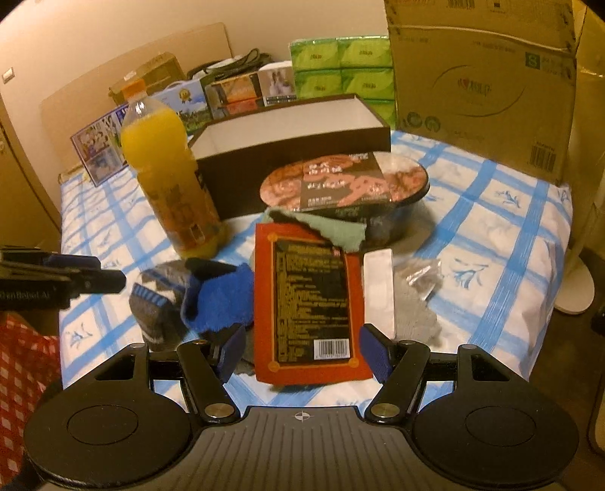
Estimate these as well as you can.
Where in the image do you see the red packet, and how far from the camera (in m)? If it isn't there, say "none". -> x=306, y=298, 0.266 m
